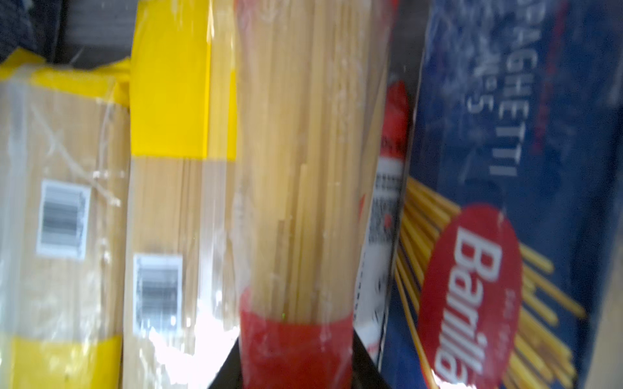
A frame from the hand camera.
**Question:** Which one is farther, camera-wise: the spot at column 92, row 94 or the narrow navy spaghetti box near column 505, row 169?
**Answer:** the spot at column 92, row 94

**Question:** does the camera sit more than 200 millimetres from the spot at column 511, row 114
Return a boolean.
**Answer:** false

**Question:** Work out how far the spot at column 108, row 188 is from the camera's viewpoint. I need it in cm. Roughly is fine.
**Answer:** 12 centimetres

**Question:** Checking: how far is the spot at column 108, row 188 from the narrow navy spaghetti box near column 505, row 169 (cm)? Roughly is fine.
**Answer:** 19 centimetres

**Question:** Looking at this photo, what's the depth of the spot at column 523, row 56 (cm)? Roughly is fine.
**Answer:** 8 centimetres

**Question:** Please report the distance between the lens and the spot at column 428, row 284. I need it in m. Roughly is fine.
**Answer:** 0.10 metres

